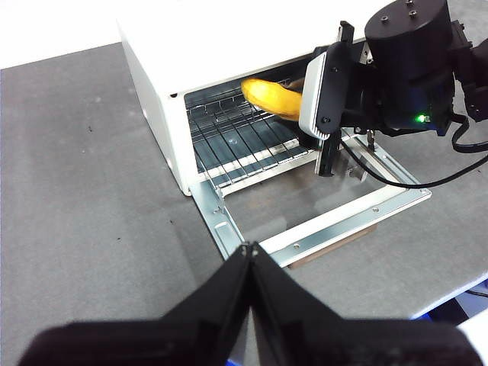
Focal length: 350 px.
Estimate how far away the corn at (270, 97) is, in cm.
37.3
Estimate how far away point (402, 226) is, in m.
0.481
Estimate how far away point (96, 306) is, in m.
0.417
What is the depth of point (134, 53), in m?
0.399
